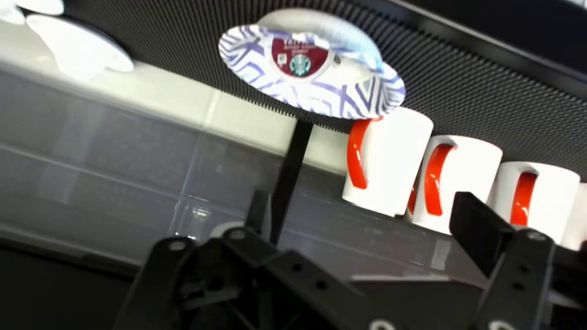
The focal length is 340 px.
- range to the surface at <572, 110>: 26.1 centimeters.
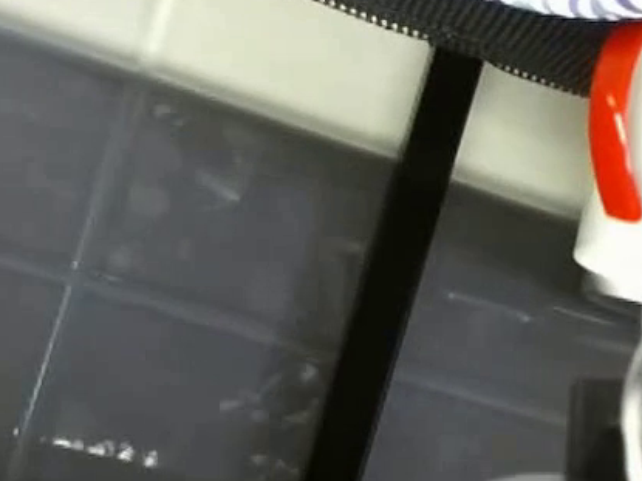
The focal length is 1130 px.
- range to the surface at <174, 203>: 57.9 centimeters.
